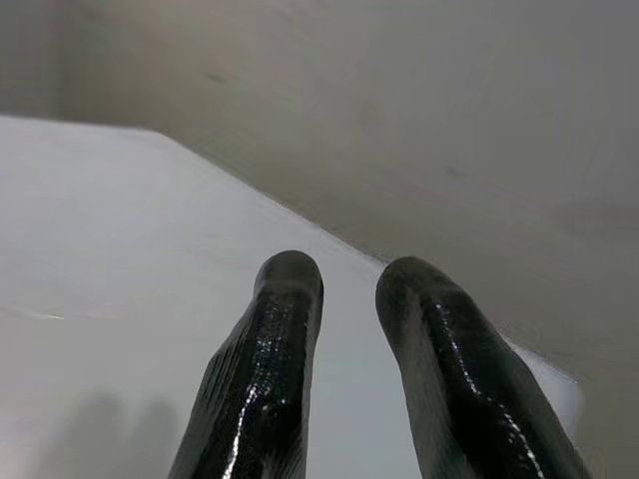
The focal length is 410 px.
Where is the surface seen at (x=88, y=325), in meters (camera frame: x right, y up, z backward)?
(-0.148, -0.055, -0.255)

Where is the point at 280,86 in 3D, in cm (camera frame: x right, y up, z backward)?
(-8.1, 28.6, -76.3)

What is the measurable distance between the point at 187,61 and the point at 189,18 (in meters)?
0.082

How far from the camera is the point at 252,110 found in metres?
0.787

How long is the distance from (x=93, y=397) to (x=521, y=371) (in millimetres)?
219

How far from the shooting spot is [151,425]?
0.206m

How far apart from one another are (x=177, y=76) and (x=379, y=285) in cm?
90.7

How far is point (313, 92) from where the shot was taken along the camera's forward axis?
753 millimetres

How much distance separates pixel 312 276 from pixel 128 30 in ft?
3.548

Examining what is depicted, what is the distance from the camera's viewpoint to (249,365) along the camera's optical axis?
60 mm

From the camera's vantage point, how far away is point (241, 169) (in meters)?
0.819

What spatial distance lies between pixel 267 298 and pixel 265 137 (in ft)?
2.467

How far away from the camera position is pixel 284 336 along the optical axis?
0.065 m

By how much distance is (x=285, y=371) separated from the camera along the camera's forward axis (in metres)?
0.060

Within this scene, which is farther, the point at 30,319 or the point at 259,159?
the point at 259,159

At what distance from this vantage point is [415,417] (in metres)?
0.075

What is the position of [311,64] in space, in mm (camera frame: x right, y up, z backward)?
(-22, 320, -747)

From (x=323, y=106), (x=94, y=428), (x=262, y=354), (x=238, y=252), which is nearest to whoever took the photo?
(x=262, y=354)

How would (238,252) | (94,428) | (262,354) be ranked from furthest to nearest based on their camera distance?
(238,252)
(94,428)
(262,354)

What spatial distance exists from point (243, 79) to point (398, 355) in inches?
31.12

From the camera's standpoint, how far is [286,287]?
74mm

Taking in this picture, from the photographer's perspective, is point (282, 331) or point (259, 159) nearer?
point (282, 331)

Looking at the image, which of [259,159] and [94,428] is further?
[259,159]
